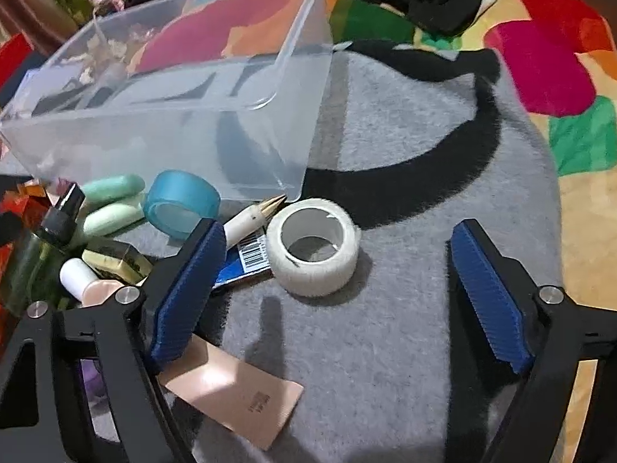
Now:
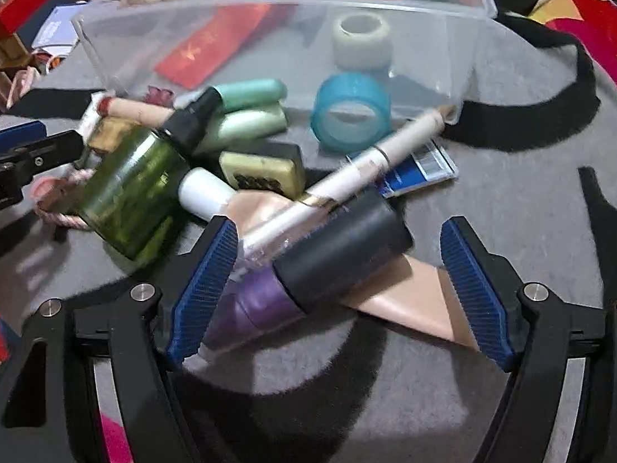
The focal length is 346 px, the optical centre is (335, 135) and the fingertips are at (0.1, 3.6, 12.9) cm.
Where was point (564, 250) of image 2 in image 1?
[403, 349]
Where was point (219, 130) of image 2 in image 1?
[84, 225]
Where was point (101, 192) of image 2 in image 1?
[8, 277]
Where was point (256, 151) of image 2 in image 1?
[102, 250]
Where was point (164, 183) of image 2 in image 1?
[48, 271]
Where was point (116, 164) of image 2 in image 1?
[16, 257]
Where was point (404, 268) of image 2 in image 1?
[203, 360]
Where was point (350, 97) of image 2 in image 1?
[165, 199]
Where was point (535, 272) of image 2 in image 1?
[354, 374]
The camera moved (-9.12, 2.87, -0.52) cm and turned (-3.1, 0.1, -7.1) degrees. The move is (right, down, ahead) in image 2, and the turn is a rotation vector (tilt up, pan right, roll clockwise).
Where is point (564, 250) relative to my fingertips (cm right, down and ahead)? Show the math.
In image 1: (403, 349)
Lens distortion: too large to triangulate
Estimated depth ≈ 13.0 cm
Right of the camera ≈ 10.7 cm
Down from the camera ≈ 5.4 cm
From the fingertips = (right, down, depth) - fingertips = (10.7, 5.4, 13.0) - (0.1, 3.6, 12.9) = (10.6, 1.8, 0.1) cm
Would closing now pinch that exact spot? no
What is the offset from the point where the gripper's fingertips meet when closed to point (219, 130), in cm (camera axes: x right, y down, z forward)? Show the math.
In image 1: (84, 225)
Lens distortion: too large to triangulate
Estimated depth ≈ 17.8 cm
Right of the camera ≈ -6.2 cm
Down from the camera ≈ -0.3 cm
From the fingertips = (right, down, depth) - fingertips = (-6.2, -0.3, 17.8) - (0.1, 3.6, 12.9) = (-6.3, -3.9, 4.9) cm
Would closing now pinch that exact spot? no
